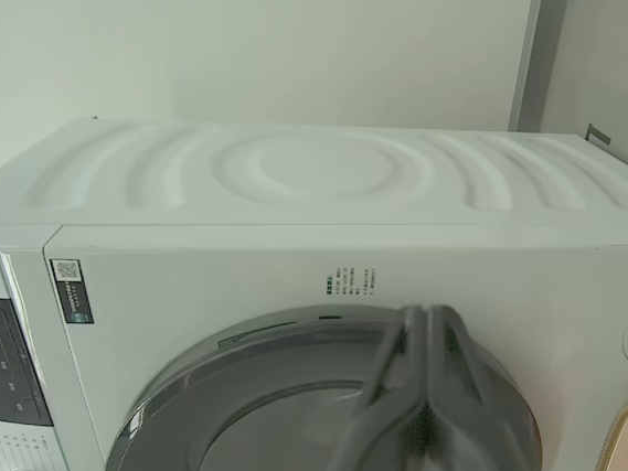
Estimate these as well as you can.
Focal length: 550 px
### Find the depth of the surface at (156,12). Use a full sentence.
The distance from the camera to the surface at (156,12) is 91.5 cm.

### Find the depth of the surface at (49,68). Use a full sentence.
The distance from the camera to the surface at (49,68) is 95.1 cm.

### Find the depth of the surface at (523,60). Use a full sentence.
The distance from the camera to the surface at (523,60) is 95.2 cm.

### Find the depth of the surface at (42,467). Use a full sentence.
The distance from the camera to the surface at (42,467) is 53.1 cm.

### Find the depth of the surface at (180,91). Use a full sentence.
The distance from the camera to the surface at (180,91) is 96.8 cm.

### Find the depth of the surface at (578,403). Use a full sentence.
The distance from the camera to the surface at (578,403) is 55.1 cm.

